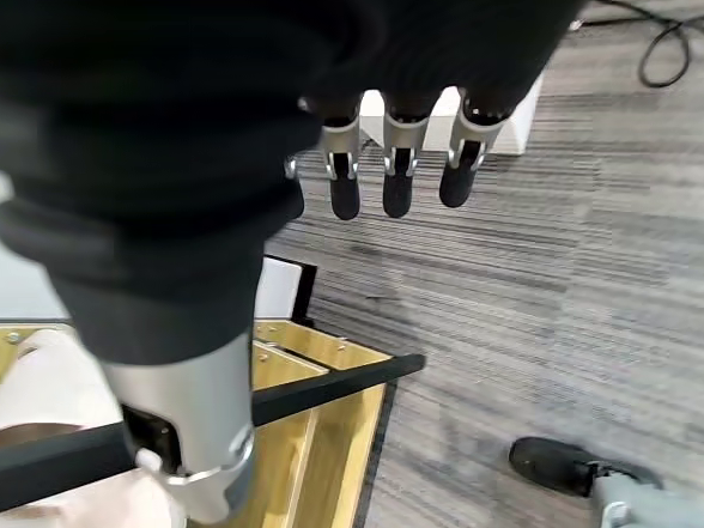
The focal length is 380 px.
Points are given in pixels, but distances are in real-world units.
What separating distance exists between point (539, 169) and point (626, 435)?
0.410 meters

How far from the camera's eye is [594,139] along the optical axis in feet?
2.022

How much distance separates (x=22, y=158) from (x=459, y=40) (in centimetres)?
6.8

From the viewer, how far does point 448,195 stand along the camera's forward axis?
0.652ft

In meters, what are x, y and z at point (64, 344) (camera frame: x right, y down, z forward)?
(-0.260, 0.072, 0.323)

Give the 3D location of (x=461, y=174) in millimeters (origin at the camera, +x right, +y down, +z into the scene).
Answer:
(48, -40, 176)

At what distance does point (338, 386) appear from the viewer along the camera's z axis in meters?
0.414

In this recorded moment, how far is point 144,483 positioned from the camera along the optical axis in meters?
0.257

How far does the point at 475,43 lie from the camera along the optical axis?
0.071 metres

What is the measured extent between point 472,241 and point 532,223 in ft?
0.305

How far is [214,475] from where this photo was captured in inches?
3.00

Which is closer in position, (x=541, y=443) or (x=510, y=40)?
(x=510, y=40)

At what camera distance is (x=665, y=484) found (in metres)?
0.512

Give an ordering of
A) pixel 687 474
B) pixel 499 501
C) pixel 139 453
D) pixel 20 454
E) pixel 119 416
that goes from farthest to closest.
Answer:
pixel 499 501, pixel 687 474, pixel 119 416, pixel 20 454, pixel 139 453

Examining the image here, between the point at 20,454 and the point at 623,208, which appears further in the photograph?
the point at 623,208

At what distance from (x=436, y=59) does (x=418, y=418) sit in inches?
26.98

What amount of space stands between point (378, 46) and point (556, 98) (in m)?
0.700

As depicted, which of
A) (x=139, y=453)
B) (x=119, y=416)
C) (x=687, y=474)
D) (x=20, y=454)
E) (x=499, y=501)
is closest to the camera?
(x=139, y=453)

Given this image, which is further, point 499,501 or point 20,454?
point 499,501

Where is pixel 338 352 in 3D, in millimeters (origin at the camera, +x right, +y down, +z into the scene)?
(-24, 149, 626)

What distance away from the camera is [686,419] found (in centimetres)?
51.6

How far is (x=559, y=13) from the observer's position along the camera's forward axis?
6.8 cm

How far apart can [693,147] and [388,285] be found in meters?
0.477
